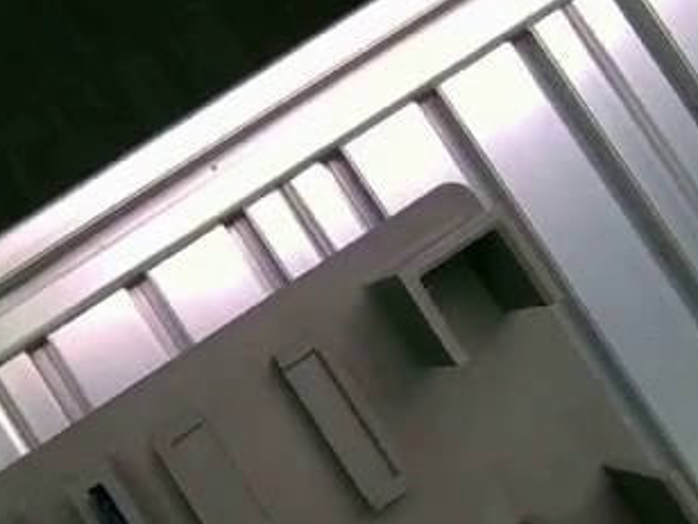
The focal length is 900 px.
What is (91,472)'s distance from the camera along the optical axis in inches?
10.27

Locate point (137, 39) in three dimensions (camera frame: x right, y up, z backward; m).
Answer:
(-0.266, 0.279, -1.109)

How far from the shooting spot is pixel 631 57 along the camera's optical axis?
33.3 centimetres

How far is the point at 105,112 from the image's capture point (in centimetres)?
108.9

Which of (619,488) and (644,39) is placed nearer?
(619,488)

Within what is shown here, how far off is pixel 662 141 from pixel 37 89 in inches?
36.08

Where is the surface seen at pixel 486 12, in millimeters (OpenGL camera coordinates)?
(47, 87, -327)

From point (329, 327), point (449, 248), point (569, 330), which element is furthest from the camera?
point (569, 330)

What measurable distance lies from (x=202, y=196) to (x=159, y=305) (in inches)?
1.57

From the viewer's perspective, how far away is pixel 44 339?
11.45 inches

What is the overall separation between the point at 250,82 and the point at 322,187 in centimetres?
4.4

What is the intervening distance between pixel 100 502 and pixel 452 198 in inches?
5.98

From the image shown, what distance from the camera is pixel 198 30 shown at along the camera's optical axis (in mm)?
1120

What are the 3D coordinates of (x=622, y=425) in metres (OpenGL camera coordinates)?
(0.090, -0.055, -0.314)

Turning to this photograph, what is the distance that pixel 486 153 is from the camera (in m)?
0.321

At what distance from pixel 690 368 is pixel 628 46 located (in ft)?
0.372

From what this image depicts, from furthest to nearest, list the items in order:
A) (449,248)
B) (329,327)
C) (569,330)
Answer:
1. (569,330)
2. (329,327)
3. (449,248)

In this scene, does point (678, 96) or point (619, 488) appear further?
point (678, 96)

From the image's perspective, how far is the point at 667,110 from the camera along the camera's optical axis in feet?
1.095

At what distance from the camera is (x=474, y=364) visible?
0.307 meters

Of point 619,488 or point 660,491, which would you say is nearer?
point 660,491

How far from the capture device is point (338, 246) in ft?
1.012

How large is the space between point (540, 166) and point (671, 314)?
6.8 cm
